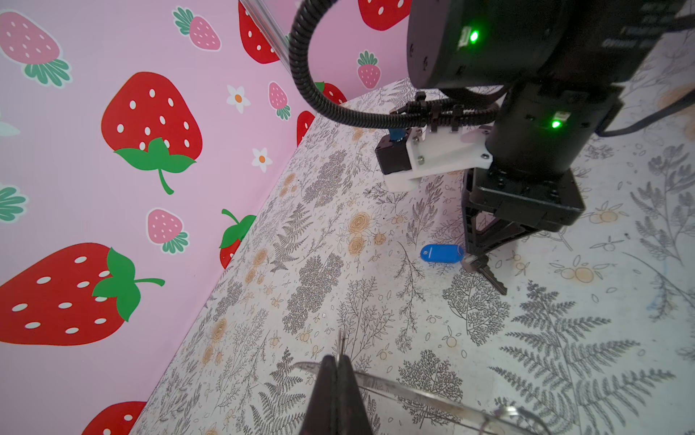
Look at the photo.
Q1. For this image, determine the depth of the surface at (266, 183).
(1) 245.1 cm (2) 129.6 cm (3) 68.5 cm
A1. (3) 68.5 cm

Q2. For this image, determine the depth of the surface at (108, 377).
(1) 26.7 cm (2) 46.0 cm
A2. (2) 46.0 cm

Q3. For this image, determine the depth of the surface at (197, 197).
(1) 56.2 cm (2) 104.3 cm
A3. (1) 56.2 cm

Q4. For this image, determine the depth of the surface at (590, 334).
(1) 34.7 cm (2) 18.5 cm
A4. (2) 18.5 cm

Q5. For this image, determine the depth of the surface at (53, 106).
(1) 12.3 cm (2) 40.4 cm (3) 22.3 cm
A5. (2) 40.4 cm

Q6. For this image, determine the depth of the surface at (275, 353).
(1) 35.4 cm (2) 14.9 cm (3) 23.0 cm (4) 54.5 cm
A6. (1) 35.4 cm

